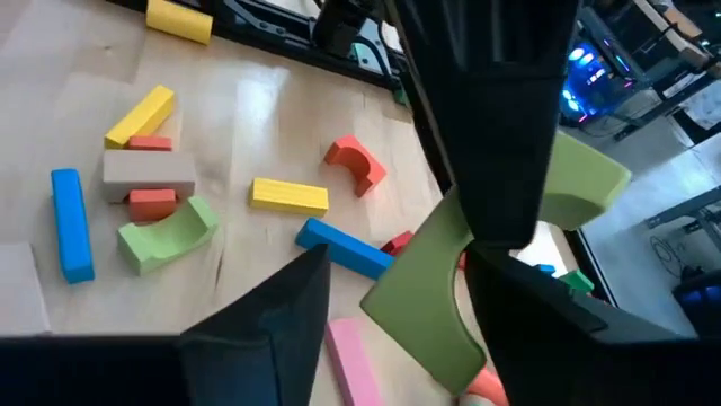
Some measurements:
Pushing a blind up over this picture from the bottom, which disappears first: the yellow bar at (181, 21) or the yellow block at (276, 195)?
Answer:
the yellow block
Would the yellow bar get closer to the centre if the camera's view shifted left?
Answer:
yes
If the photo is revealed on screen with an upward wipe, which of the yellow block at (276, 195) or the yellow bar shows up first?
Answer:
the yellow block
